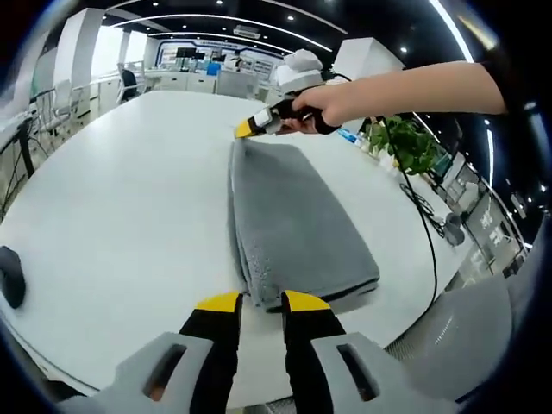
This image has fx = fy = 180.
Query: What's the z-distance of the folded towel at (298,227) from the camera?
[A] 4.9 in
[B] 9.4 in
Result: B
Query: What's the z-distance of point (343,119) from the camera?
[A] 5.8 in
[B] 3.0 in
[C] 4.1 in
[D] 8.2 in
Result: D
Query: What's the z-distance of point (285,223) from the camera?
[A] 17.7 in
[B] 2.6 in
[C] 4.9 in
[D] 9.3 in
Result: D
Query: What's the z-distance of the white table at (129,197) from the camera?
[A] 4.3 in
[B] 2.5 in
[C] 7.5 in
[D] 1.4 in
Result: C
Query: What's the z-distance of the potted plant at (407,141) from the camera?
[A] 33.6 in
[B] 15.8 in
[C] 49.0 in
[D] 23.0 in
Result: D
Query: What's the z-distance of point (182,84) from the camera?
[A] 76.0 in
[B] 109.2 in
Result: A
